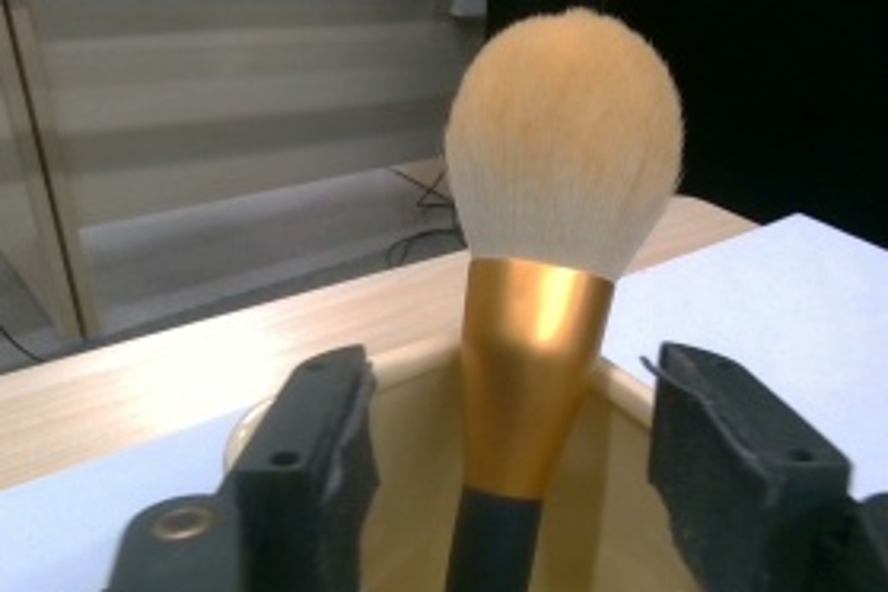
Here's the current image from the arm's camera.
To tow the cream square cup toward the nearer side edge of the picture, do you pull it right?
Yes.

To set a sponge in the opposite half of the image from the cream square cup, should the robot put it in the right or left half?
Left.

